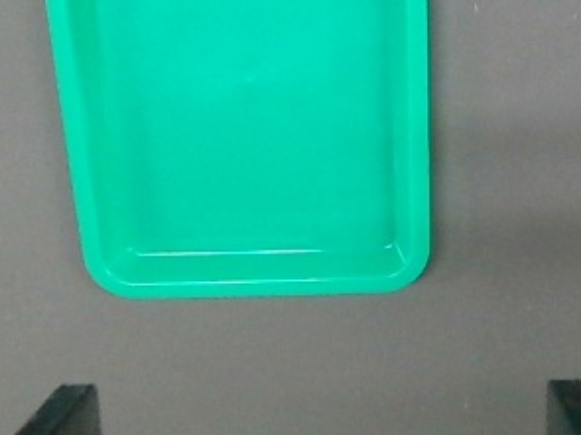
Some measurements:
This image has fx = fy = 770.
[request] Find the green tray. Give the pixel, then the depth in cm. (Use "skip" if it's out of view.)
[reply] column 241, row 67, 56.7 cm
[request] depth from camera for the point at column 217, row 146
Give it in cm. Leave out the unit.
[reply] 59.1
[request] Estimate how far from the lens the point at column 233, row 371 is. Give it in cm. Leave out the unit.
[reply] 66.3
